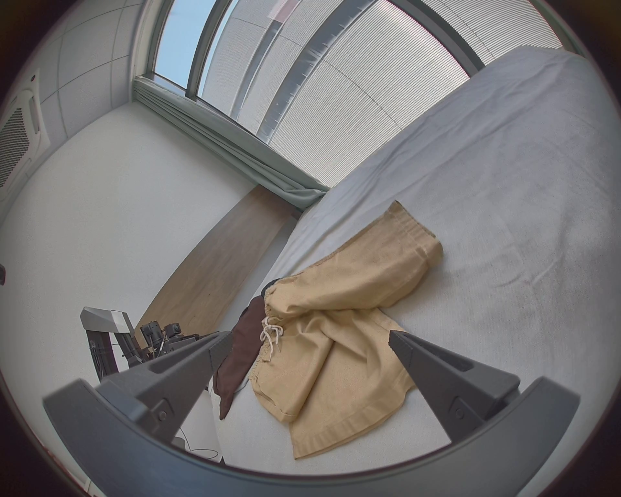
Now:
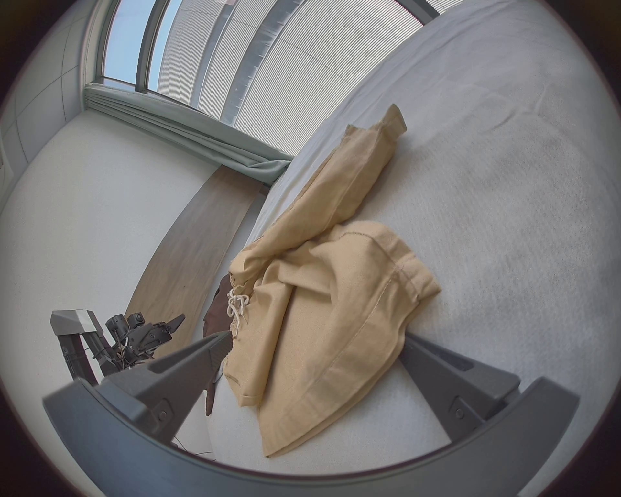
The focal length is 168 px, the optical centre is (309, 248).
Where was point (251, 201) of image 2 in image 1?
[283, 222]
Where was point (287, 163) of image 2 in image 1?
[322, 194]
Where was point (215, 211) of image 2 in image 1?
[248, 228]
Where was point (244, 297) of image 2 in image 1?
[278, 328]
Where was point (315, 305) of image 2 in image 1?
[352, 360]
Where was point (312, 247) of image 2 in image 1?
[356, 318]
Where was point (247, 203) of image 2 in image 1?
[279, 224]
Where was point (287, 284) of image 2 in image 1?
[330, 339]
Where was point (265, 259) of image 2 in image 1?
[309, 309]
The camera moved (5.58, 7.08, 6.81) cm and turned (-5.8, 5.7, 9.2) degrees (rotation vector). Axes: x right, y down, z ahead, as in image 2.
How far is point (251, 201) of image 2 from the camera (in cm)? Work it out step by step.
Match in image 1: (283, 222)
Lens distortion: small
With the camera's turn undone = (283, 222) rotated by (5.8, -5.7, -9.2) degrees = (259, 210)
Parallax in y = 210 - 201 = 9 px, too small to triangulate
Depth by eye ≈ 122.3 cm
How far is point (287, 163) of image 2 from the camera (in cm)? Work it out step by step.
Match in image 1: (322, 194)
Lens distortion: too large to triangulate
Depth by eye ≈ 111.0 cm
